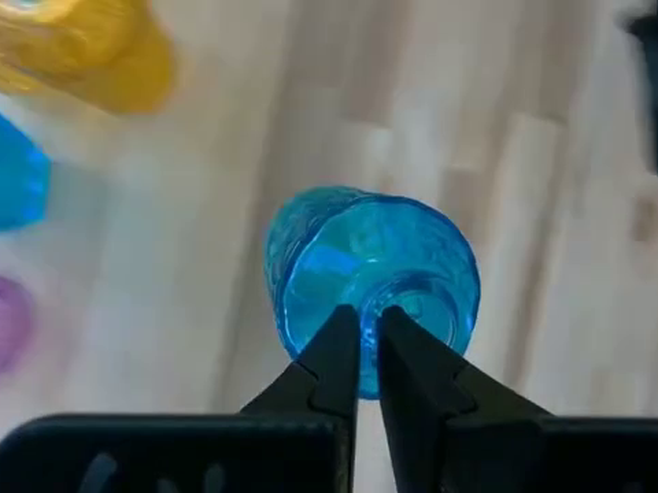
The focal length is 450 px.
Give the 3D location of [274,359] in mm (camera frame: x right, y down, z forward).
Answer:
(-38, 80, 315)

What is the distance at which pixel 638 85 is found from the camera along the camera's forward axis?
318mm

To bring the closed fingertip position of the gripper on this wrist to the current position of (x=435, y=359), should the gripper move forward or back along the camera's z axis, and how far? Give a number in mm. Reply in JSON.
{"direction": "back", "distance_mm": 34}

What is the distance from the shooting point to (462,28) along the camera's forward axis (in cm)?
32.0

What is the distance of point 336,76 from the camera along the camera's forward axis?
1.047ft

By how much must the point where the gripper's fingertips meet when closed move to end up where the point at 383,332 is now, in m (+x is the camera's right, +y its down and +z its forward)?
(0.000, -0.003, -0.020)

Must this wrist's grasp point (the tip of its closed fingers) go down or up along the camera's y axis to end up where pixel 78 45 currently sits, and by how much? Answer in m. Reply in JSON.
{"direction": "up", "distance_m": 0.115}

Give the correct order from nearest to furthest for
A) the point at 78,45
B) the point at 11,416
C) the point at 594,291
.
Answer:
1. the point at 78,45
2. the point at 11,416
3. the point at 594,291

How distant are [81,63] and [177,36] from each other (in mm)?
77

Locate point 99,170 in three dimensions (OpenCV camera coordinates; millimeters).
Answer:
(-142, -47, 274)

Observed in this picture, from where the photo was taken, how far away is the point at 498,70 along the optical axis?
0.319m

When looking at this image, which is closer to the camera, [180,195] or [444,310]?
[444,310]

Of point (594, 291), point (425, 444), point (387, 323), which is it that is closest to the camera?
point (425, 444)

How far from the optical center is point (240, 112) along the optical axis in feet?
0.903

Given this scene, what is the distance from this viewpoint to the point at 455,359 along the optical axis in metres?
0.075

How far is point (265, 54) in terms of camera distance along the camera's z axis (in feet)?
0.905

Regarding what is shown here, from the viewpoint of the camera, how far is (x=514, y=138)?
12.51 inches

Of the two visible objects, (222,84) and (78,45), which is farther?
(222,84)

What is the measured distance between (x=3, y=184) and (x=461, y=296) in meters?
0.225

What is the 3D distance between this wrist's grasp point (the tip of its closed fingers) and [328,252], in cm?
2.2

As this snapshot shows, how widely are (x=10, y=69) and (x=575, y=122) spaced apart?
360mm

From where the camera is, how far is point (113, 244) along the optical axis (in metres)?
0.273

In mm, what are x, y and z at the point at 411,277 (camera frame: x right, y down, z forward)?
(21, 8, 111)

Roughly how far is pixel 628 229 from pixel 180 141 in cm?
31.5

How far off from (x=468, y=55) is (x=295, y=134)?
13.7cm

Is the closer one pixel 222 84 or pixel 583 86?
pixel 222 84
